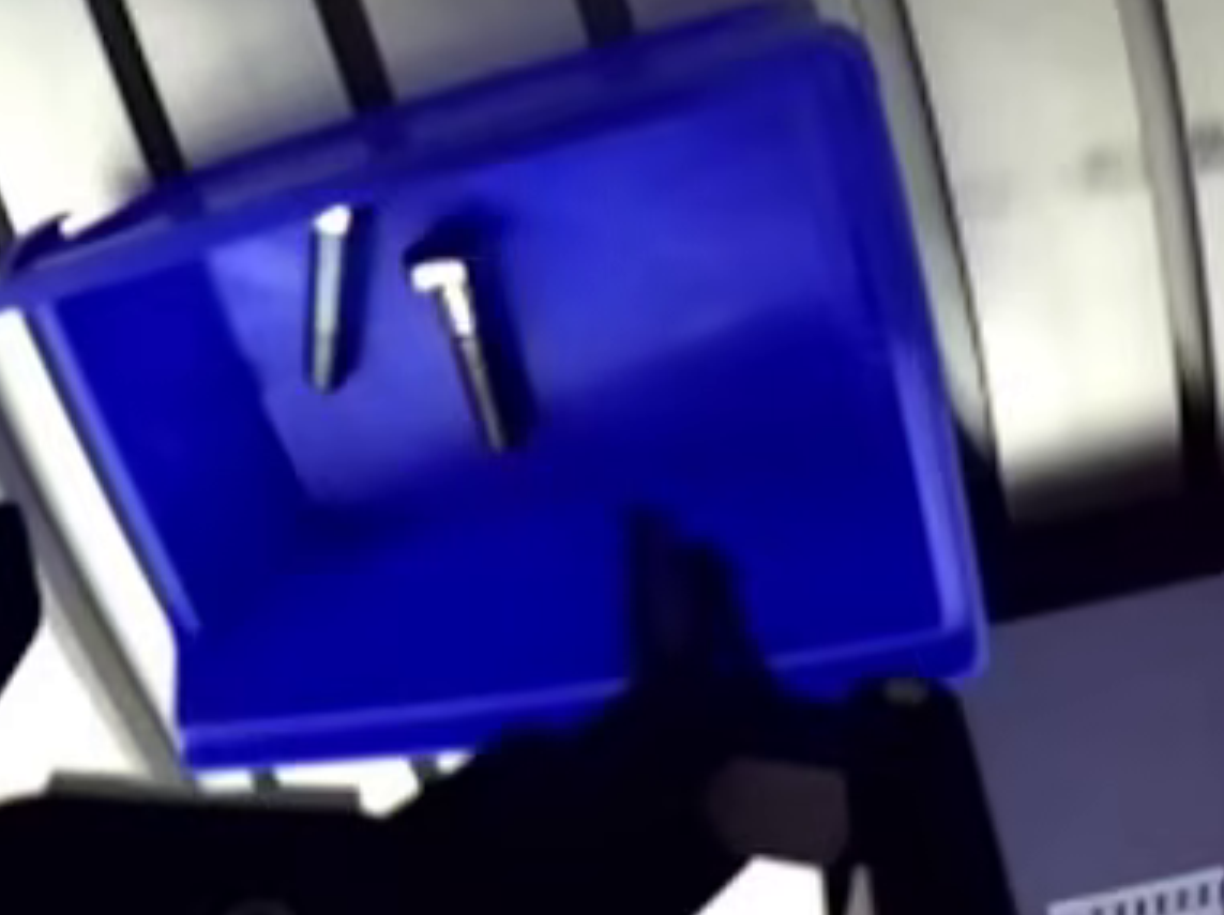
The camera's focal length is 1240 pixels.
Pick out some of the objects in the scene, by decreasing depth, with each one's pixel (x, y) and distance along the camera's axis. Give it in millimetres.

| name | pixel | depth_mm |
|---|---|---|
| metal bolt | [332, 245] | 240 |
| metal bolt | [444, 280] | 232 |

